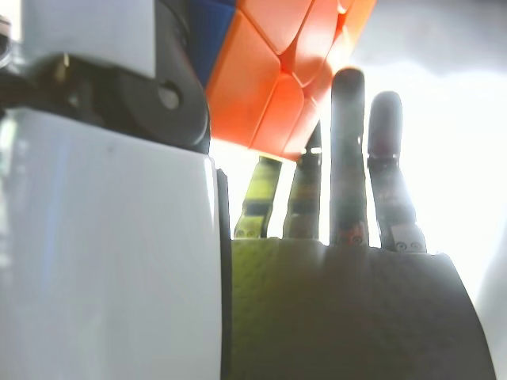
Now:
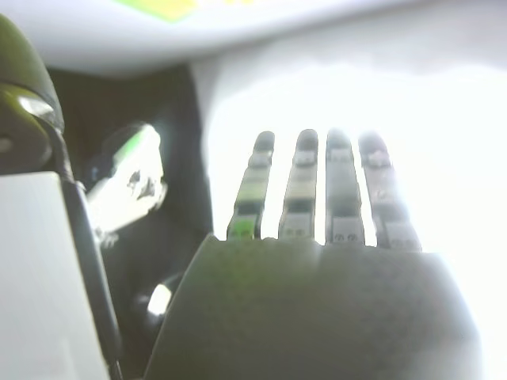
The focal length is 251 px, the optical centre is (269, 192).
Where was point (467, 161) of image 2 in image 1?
[404, 153]
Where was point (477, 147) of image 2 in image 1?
[414, 141]
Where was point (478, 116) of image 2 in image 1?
[422, 113]
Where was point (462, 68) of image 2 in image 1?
[419, 63]
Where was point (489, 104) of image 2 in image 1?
[433, 103]
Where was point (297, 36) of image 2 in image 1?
out of view
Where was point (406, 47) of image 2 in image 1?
[376, 28]
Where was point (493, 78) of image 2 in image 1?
[442, 81]
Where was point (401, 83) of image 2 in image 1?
[363, 62]
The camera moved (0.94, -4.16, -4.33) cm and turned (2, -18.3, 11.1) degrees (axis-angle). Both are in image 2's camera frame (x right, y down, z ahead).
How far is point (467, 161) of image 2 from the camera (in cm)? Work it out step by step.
Same point in image 1: (404, 153)
Lens distortion: too large to triangulate
Depth by eye ≈ 28.1 cm
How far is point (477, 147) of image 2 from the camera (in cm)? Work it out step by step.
Same point in image 1: (414, 141)
Lens distortion: too large to triangulate
Depth by eye ≈ 27.4 cm
